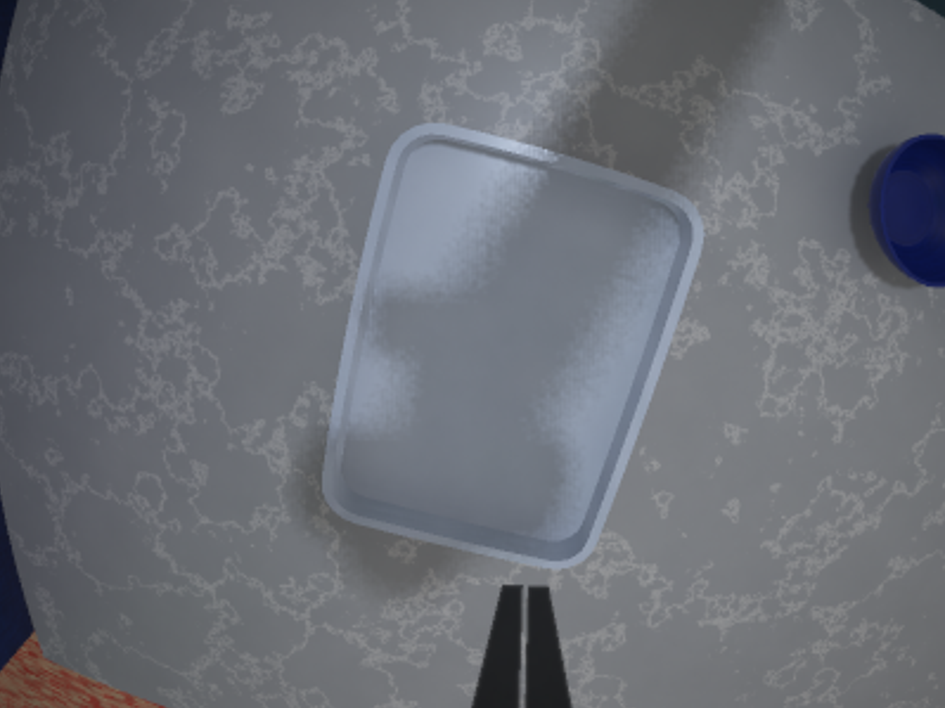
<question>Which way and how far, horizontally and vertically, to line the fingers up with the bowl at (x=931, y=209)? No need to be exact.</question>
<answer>30 cm right and 8 cm up, then it's aligned.</answer>
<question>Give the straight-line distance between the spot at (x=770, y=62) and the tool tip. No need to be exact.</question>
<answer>38 cm in a straight line.</answer>
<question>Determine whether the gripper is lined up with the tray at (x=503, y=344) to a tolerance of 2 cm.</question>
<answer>No.</answer>
